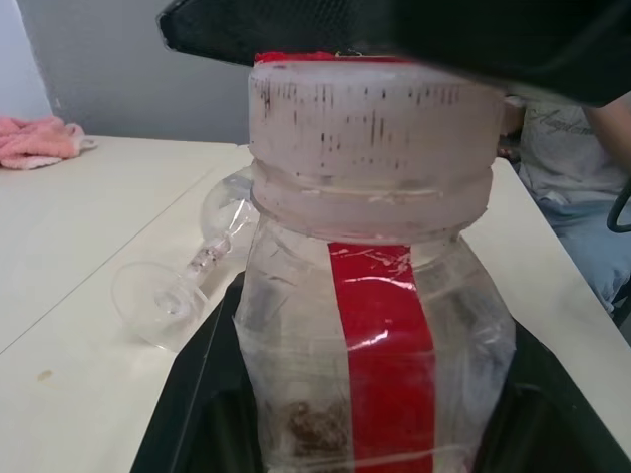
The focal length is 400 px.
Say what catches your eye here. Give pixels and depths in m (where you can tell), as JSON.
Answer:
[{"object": "seated person", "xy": [565, 166], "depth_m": 0.939}, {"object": "bottle", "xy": [380, 328]}, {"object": "wine glass", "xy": [191, 283]}]

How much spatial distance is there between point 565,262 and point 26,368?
408 millimetres

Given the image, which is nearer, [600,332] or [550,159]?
[600,332]

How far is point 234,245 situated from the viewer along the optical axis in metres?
0.30

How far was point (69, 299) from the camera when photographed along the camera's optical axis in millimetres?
293

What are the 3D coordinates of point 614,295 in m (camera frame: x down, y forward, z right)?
(0.116, 0.772, 0.589)

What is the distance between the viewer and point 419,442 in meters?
0.06

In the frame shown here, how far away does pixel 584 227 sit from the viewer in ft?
2.68

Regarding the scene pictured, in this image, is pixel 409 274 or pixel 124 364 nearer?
pixel 409 274

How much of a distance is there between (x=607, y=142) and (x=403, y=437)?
99.7 cm

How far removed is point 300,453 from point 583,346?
10.38 inches

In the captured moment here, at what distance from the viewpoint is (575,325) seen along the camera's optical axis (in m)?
0.27

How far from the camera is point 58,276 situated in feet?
1.04

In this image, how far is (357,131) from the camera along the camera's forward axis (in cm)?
5.4

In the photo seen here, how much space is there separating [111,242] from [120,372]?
167 millimetres

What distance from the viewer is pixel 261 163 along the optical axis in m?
0.06

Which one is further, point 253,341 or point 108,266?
point 108,266

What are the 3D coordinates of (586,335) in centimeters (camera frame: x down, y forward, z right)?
(6.6, 26.2, 18.1)
